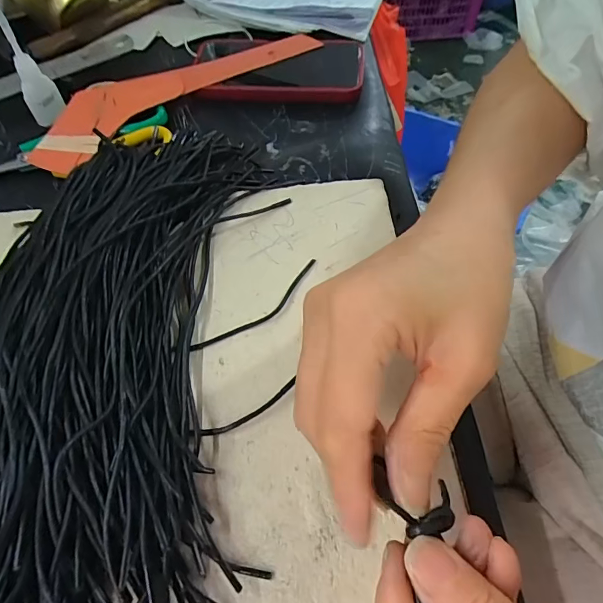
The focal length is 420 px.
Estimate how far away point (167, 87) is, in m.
0.391
